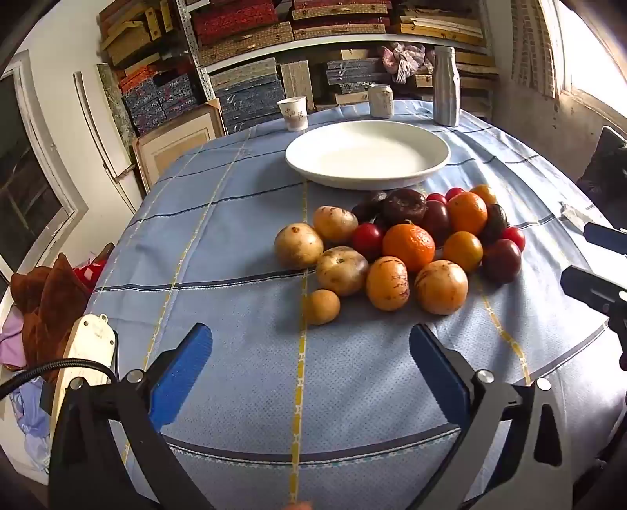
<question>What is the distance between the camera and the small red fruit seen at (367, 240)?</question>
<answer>Depth: 20.7 cm.</answer>
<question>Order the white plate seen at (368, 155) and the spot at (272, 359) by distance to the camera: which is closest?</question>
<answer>That's the spot at (272, 359).</answer>
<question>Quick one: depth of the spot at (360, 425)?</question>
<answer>Its depth is about 11.8 cm.</answer>
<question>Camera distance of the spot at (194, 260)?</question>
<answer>The spot at (194, 260) sits about 27.1 cm away.</answer>
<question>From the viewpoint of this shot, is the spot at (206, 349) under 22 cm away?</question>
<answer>Yes</answer>
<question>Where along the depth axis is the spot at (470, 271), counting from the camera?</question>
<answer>The spot at (470, 271) sits about 17.6 cm away.</answer>
